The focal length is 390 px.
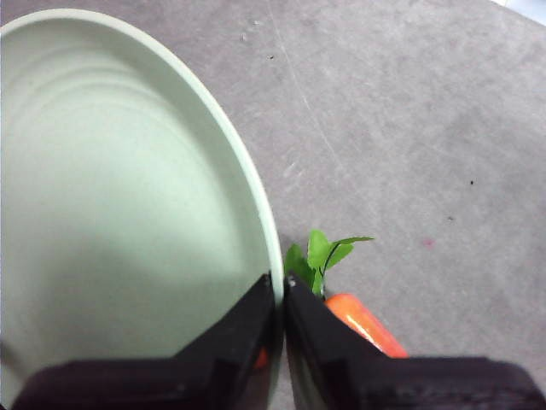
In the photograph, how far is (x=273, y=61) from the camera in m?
0.42

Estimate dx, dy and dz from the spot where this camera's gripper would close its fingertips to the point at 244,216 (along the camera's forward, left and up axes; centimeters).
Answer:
(1.4, 1.3, 2.3)

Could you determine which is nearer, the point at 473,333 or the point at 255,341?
the point at 255,341

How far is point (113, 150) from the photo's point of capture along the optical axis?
16.2 centimetres

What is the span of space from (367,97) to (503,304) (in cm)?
23.4

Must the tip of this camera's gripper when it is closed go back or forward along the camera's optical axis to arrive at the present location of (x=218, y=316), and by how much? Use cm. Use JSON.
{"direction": "forward", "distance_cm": 2.5}

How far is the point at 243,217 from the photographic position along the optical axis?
14.6 centimetres

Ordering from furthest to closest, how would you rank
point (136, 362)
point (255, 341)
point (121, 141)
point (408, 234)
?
point (408, 234) > point (121, 141) > point (255, 341) > point (136, 362)

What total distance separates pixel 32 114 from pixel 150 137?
5.4cm

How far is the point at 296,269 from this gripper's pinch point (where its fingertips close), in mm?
133

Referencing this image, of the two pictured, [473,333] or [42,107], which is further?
[473,333]

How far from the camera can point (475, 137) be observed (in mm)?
394

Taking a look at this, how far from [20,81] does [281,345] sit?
14.8cm

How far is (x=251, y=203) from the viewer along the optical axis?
0.14 metres

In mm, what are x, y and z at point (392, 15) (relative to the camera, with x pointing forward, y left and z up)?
(511, -148, 249)

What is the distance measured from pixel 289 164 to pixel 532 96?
313 mm

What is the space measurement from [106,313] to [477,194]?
0.32 meters

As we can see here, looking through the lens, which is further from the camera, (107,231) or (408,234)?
(408,234)

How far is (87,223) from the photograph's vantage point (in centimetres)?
17.1

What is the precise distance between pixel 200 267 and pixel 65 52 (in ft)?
0.33

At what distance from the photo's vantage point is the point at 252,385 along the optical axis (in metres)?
0.09

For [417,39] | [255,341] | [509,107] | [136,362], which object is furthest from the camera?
[417,39]

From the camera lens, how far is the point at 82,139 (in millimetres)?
165

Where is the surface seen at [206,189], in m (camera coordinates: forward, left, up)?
(0.153, 0.028, 0.006)

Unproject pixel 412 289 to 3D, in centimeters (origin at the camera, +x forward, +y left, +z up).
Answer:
(29.1, -10.0, -6.3)

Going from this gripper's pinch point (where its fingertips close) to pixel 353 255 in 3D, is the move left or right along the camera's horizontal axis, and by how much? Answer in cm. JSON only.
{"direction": "right", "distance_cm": 5.8}

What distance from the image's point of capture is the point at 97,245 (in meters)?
0.17
